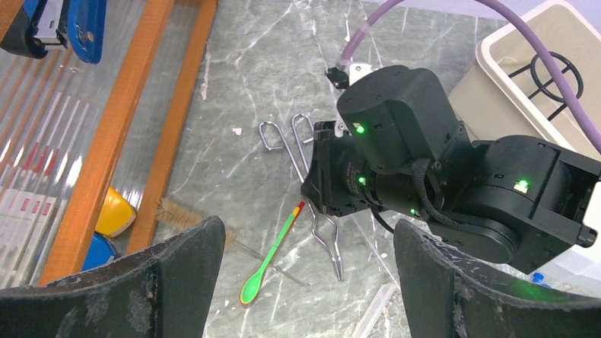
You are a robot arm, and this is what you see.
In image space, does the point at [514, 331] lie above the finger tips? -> no
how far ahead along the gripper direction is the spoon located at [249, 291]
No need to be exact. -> around 6 cm
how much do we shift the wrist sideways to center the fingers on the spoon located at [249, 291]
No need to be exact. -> 8 cm to the left
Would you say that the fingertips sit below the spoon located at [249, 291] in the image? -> no
